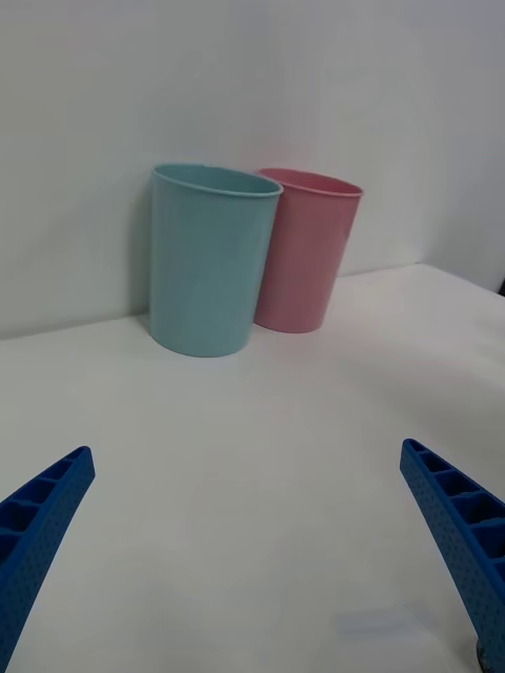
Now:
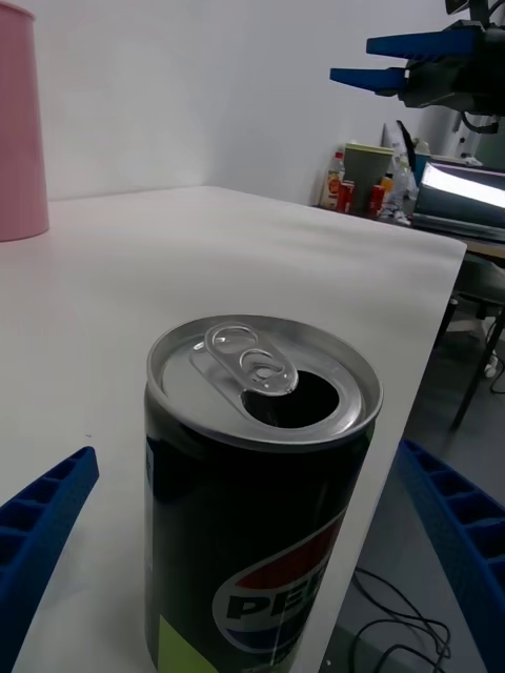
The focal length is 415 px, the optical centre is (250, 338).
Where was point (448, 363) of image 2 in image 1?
out of view
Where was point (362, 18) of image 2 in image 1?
out of view
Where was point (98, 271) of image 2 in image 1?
[371, 377]
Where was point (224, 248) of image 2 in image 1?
[455, 362]
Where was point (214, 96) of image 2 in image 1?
[450, 192]
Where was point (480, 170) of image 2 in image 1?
out of view
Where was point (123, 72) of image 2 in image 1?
[387, 186]
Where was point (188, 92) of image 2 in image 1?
[430, 192]
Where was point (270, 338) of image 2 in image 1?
out of view
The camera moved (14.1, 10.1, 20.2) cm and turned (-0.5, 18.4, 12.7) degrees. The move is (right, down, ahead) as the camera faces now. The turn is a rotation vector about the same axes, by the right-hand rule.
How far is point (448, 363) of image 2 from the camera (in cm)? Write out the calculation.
In image 1: out of view, so can't triangulate
Estimated depth ≈ 214.9 cm
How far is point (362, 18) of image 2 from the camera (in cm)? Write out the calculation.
In image 1: out of view, so can't triangulate
Estimated depth ≈ 141.2 cm
